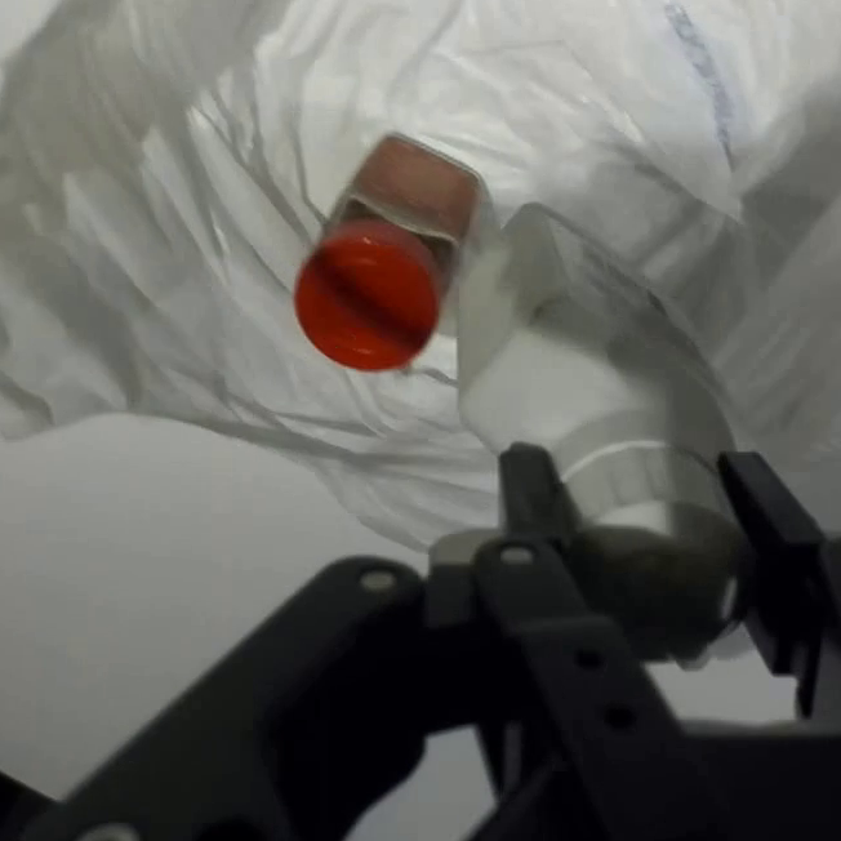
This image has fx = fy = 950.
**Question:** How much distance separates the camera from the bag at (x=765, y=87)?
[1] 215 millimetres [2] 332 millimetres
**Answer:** [2]

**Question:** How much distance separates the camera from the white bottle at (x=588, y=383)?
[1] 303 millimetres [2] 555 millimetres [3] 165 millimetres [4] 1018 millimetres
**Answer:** [3]

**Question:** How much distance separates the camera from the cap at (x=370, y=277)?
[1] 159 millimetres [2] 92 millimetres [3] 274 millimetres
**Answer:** [3]

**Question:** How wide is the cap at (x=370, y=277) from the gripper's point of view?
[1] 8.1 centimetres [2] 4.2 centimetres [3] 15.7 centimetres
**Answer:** [2]

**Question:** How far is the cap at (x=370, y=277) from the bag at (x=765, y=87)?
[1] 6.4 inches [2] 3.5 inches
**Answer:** [1]

